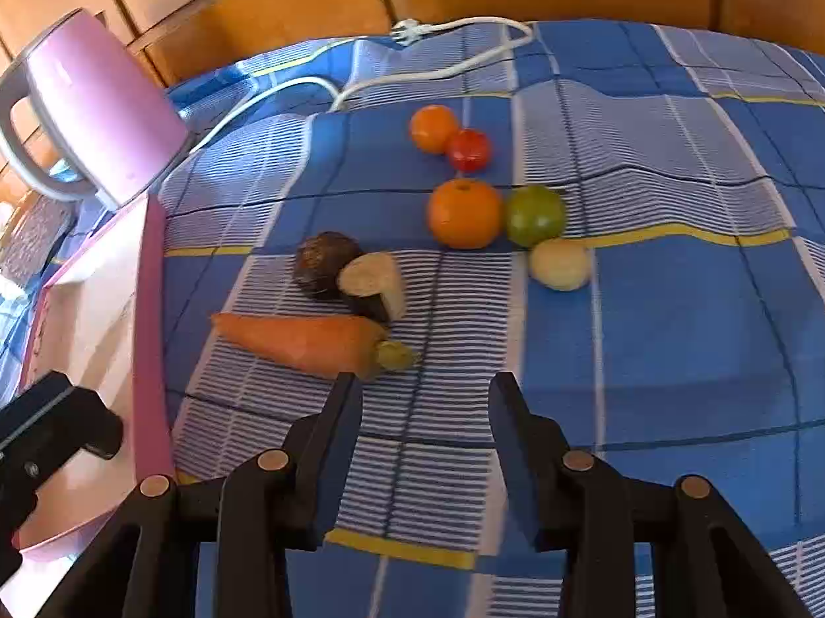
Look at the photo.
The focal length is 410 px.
**Question:** Would a finger opening of 1 cm be too small for the carrot? True or false?
**Answer:** True

**Question:** The carrot is the target. Does the red tomato at (467,152) need to go farther from the camera or closer to it to reach it? Answer with one word.
**Answer:** Closer

**Question:** As the image shows it, is the green tomato at (533,208) left or right of the carrot?
**Answer:** Right

